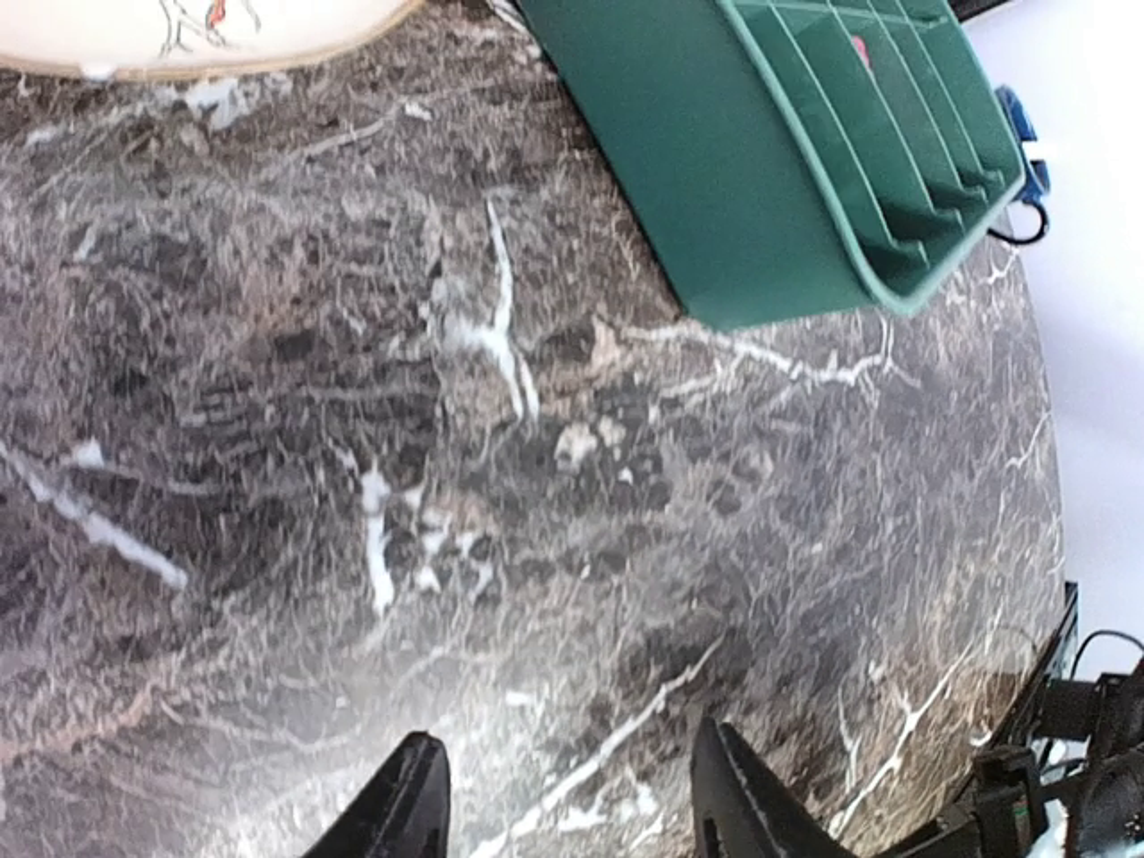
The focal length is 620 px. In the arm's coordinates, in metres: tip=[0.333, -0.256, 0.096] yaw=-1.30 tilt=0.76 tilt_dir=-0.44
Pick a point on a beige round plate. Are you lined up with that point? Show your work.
Beige round plate: pixel (100, 40)
Going straight down, the gripper lands at: (407, 652)
Offset right in the image ≈ -0.108 m
Offset up in the image ≈ 0.167 m
Image right, in the arm's axes = (cos(yaw), sin(yaw)) = (cos(-1.30), sin(-1.30)) = (0.267, -0.964)
Image up, in the arm's axes = (-sin(yaw), cos(yaw)) = (0.964, 0.267)
Move = offset right × image right + offset up × image up = -0.108 × (0.267, -0.964) + 0.167 × (0.964, 0.267) = (0.132, 0.149) m
Goal = tip + move = (0.333, -0.256) + (0.132, 0.149) = (0.465, -0.107) m
Distance to move = √(0.132² + 0.149²) = 0.199 m
Lined up (within 0.02 m)? 0.199 ≥ 0.02, so no
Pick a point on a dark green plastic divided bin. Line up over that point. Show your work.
Dark green plastic divided bin: pixel (805, 179)
Going straight down, the gripper lands at: (407, 652)
Offset right in the image ≈ 0.081 m
Offset up in the image ≈ 0.128 m
Image right, in the arm's axes = (cos(yaw), sin(yaw)) = (cos(-1.30), sin(-1.30)) = (0.267, -0.964)
Image up, in the arm's axes = (-sin(yaw), cos(yaw)) = (0.964, 0.267)
Move = offset right × image right + offset up × image up = 0.081 × (0.267, -0.964) + 0.128 × (0.964, 0.267) = (0.145, -0.044) m
Goal = tip + move = (0.333, -0.256) + (0.145, -0.044) = (0.478, -0.300) m
Distance to move = √(0.145² + (-0.044)²) = 0.152 m
Lined up before the move (within 0.02 m)? 0.152 ≥ 0.02, so no
